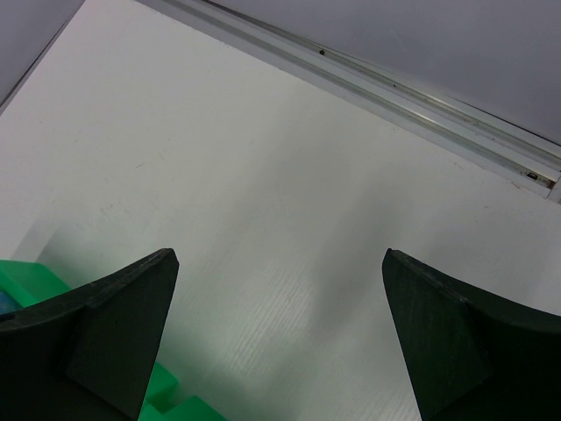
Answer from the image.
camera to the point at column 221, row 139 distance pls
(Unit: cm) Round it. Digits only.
38

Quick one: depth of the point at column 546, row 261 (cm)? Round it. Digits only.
28

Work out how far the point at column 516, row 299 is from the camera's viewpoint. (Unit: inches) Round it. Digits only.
11

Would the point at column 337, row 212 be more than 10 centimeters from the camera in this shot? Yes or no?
yes

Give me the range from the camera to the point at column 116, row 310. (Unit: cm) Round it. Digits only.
10

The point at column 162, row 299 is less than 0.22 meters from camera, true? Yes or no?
yes

